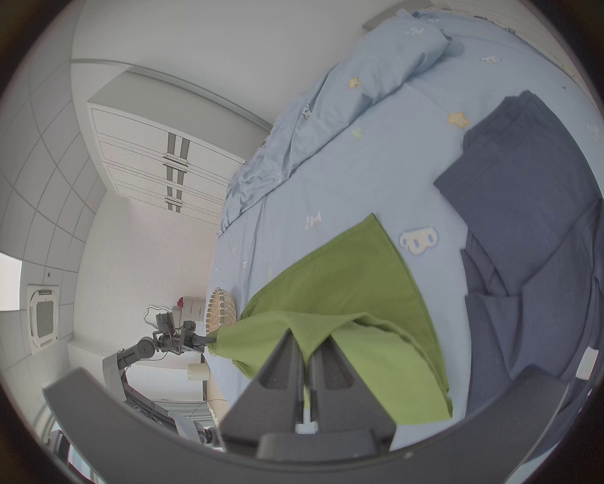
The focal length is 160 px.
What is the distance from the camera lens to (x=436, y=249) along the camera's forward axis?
165mm

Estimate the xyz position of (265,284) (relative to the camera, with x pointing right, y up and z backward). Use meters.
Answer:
(-0.104, -0.119, -0.462)

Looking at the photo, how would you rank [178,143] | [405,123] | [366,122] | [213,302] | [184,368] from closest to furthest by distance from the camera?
[405,123] → [366,122] → [213,302] → [178,143] → [184,368]

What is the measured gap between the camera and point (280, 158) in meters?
0.53

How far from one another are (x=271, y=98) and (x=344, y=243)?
1516 millimetres

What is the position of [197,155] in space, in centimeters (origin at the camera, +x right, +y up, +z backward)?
(-84.3, 71.0, -109.4)

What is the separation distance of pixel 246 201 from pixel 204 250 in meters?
2.31

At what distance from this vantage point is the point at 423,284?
16.7 centimetres

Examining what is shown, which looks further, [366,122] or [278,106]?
[278,106]

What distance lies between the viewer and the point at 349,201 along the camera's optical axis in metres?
0.30

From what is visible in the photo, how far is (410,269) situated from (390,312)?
0.06 m

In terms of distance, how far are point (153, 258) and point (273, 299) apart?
10.237 ft

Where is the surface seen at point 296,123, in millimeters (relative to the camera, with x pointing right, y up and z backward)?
(-14, 387, -455)

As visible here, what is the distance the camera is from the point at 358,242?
9.98 inches

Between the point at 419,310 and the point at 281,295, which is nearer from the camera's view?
the point at 419,310

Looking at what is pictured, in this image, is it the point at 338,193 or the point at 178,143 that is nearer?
the point at 338,193

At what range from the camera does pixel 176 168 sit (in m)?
1.20

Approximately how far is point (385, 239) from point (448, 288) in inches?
4.22

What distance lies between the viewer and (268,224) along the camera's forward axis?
1.823ft

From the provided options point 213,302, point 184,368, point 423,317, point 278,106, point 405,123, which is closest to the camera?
point 423,317

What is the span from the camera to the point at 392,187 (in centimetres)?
23.2

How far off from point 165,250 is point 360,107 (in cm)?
318.7

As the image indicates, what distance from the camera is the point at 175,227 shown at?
7.234 feet
